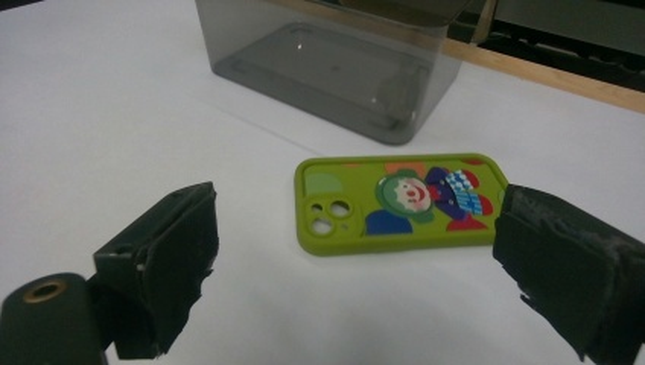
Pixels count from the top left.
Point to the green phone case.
<400, 203>
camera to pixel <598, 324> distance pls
From where the picture was taken, pixel <598, 324> is about 6.1 centimetres away.
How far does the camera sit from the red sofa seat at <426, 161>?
I can't tell, because I don't see any red sofa seat.
